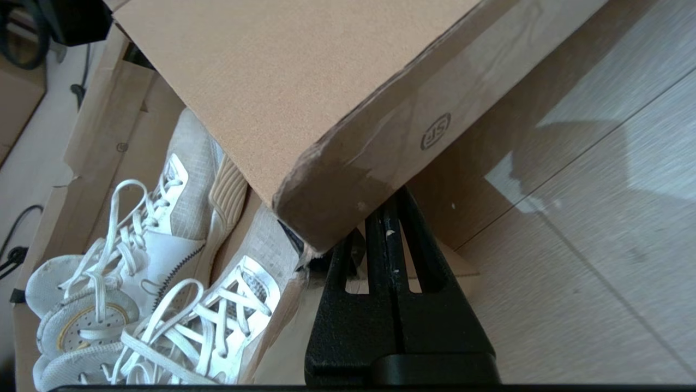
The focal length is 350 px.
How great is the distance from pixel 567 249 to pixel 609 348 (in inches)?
2.08

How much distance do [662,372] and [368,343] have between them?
181mm

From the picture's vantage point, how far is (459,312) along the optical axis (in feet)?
0.248

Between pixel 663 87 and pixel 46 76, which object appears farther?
pixel 46 76

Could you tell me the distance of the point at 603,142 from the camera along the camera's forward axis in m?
0.200

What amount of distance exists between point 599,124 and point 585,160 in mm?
23

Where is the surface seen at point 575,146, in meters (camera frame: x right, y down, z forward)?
(0.136, -0.030, 0.208)

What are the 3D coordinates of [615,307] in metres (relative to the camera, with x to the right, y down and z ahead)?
(0.140, 0.058, 0.181)

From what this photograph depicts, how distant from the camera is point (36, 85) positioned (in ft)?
3.070

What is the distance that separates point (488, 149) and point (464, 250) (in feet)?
0.232

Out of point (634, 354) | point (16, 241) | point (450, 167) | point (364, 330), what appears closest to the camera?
point (364, 330)

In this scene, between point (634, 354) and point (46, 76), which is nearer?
point (634, 354)

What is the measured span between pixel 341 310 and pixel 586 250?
17.6cm

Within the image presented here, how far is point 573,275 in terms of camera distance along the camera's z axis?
0.195 metres

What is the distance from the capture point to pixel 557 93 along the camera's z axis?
0.221 meters

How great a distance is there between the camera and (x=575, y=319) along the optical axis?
0.190 m

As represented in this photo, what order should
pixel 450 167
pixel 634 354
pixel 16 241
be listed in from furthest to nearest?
pixel 16 241 → pixel 450 167 → pixel 634 354

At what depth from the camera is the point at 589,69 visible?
21.3cm

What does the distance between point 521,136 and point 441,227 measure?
0.261 feet

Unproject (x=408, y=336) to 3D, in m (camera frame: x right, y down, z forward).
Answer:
(0.013, 0.029, 0.073)

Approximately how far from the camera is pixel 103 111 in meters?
0.330

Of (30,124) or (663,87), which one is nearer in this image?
(663,87)

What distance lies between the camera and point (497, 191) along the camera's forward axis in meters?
0.229
